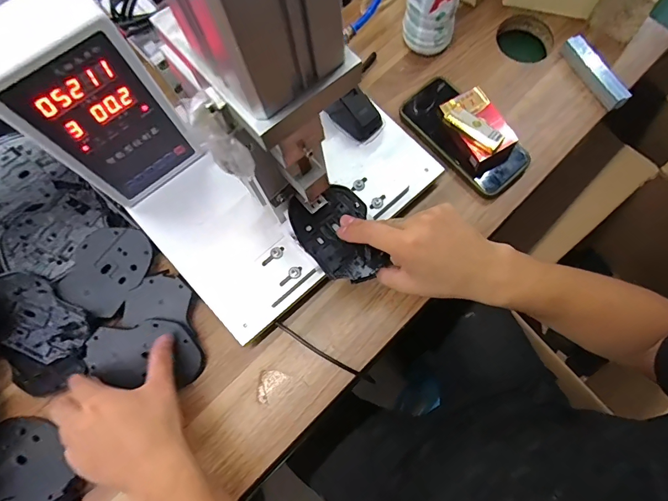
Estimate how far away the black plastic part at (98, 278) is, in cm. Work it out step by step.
Opposite edges: (130, 227), (84, 310)
Real size ≈ 10.3 cm
Apparent size = sqrt((130 - 84)^2 + (310 - 227)^2) = 95 px
Focal length ≈ 390 px
Depth = focal length * real size / apparent size = 390 * 10.3 / 95 = 42.3 cm
